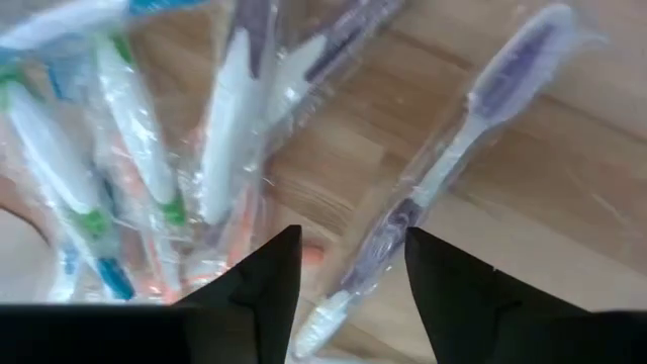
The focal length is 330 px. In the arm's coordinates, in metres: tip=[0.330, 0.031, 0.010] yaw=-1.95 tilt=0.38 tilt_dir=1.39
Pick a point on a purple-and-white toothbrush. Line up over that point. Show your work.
Purple-and-white toothbrush: pixel (447, 162)
Spot straight below the gripper: (369, 212)
Gap right in the image ≈ 0.024 m
Gap up in the image ≈ 0.024 m
Image right, in the arm's axes = (cos(yaw), sin(yaw)) = (cos(-1.95), sin(-1.95)) = (-0.370, -0.929)
Image up, in the arm's axes = (-sin(yaw), cos(yaw)) = (0.929, -0.370)
Move = gap right * image right + gap up * image up = 0.024 * (-0.370, -0.929) + 0.024 * (0.929, -0.370) = (0.013, -0.031) m
New position = tip + move = (0.330, 0.031) + (0.013, -0.031) = (0.343, 0.000) m
Distance to move = sqrt(0.013^2 + (-0.031)^2) = 0.034 m
Lined up before moving (within 0.02 m)? 0.034 >= 0.02, so no
